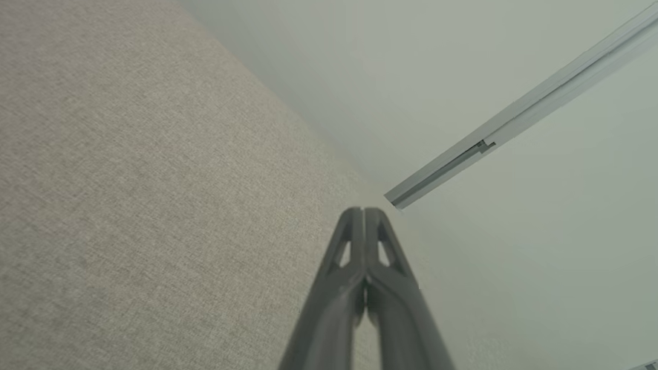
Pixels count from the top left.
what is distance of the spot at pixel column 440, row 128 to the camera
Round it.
Around 75 centimeters
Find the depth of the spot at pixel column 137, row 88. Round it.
Around 28 centimeters
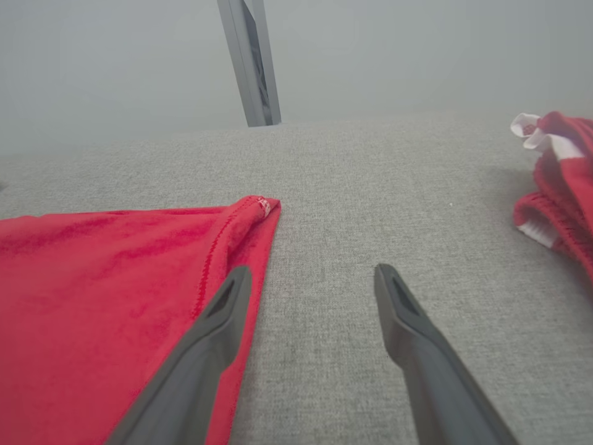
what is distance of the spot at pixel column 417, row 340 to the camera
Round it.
Around 7 centimeters
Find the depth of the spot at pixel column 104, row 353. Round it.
Around 13 centimeters
